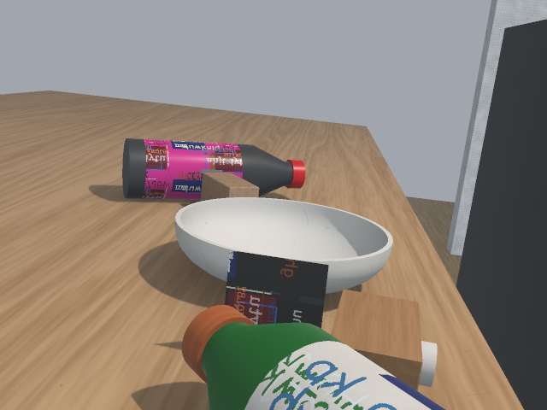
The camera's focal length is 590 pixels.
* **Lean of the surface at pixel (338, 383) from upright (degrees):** 73 degrees
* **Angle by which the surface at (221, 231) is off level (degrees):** 41 degrees
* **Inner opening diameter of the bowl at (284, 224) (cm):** 13.8 centimeters
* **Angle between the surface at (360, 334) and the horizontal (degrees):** 0 degrees
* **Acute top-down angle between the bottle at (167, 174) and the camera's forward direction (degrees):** 69 degrees
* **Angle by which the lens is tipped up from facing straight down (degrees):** 76 degrees
